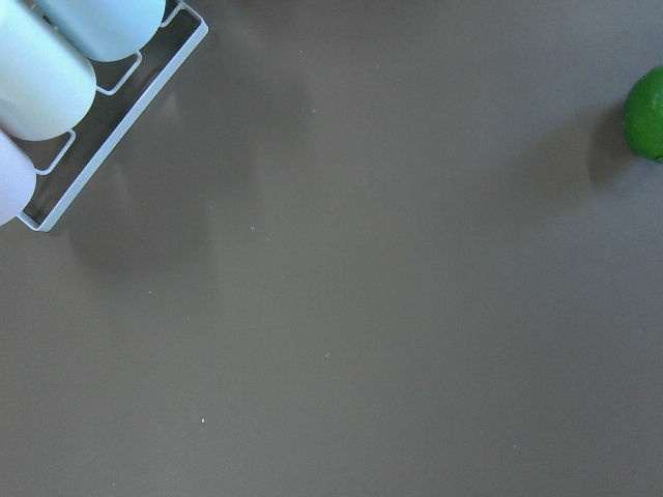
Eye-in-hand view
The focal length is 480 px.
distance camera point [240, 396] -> 15.8 in
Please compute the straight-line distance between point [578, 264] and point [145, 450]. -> 15.3 in
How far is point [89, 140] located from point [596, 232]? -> 17.0 in
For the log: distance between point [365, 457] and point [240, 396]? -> 4.5 in
